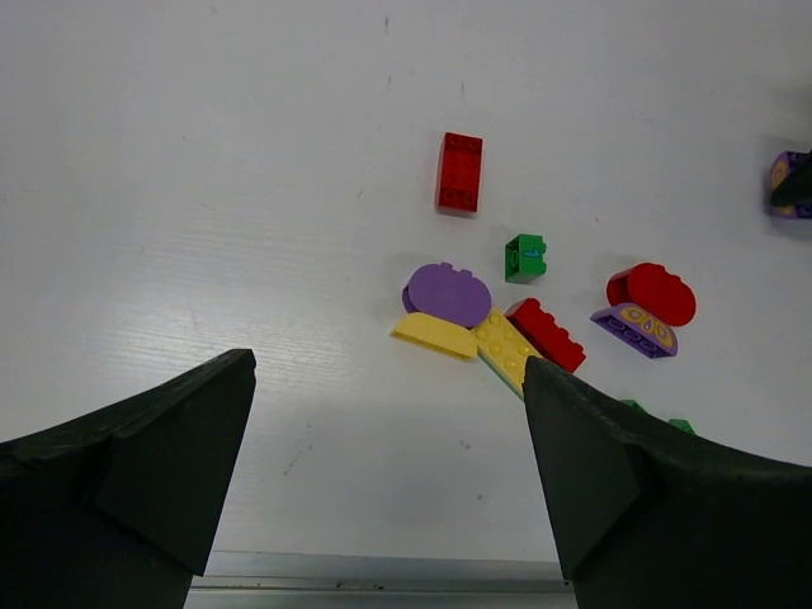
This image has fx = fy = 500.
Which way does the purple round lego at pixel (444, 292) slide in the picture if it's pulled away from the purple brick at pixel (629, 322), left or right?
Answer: Left
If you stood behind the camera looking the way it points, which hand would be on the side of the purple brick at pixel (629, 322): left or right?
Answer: Right
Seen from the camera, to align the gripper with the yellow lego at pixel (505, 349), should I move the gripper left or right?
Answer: Right
